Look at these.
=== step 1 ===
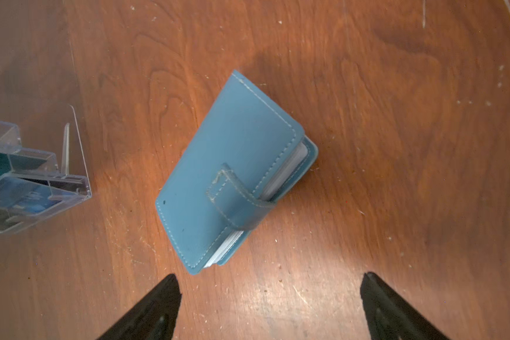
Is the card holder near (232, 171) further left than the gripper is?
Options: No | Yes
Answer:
Yes
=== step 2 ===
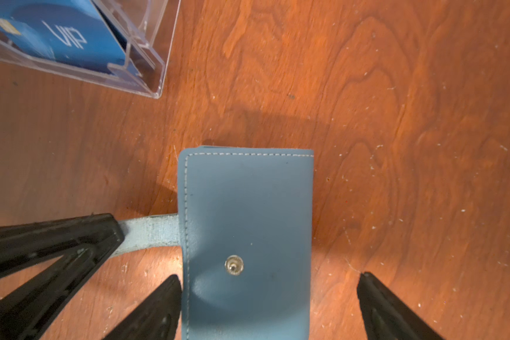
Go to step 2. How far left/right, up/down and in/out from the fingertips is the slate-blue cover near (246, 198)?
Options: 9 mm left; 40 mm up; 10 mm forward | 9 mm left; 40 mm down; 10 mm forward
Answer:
9 mm left; 40 mm up; 10 mm forward
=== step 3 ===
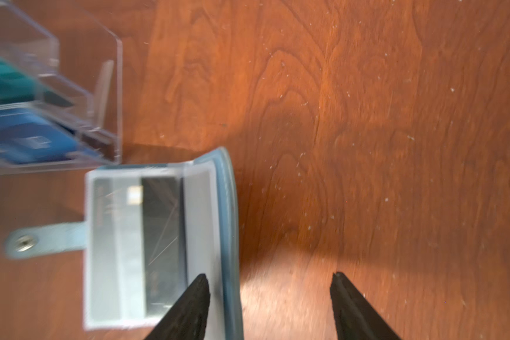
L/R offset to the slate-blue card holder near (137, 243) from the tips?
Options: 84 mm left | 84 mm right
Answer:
84 mm left
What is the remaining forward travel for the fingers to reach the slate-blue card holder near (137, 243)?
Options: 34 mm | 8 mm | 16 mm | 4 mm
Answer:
34 mm
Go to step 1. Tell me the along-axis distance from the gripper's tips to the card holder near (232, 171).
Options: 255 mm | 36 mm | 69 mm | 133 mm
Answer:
36 mm
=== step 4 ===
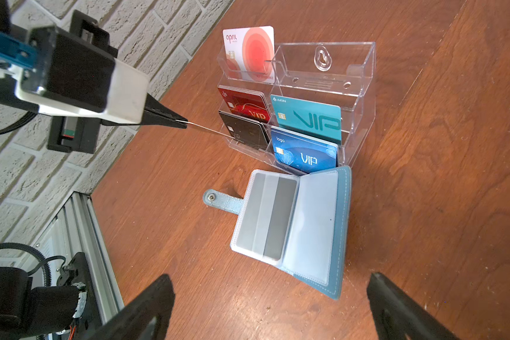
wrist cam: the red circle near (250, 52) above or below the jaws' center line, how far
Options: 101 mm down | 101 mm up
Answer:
101 mm up
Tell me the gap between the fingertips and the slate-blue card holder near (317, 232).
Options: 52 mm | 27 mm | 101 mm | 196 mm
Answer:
101 mm
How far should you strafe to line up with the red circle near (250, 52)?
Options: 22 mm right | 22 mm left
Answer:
22 mm left
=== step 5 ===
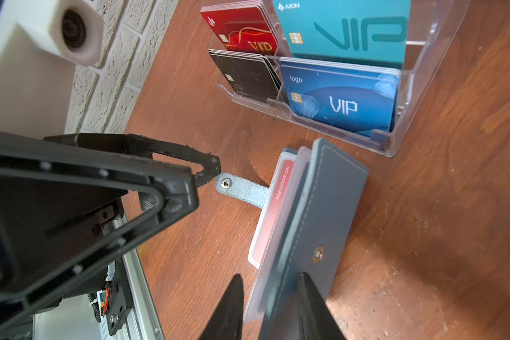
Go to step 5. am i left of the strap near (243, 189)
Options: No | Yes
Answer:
No
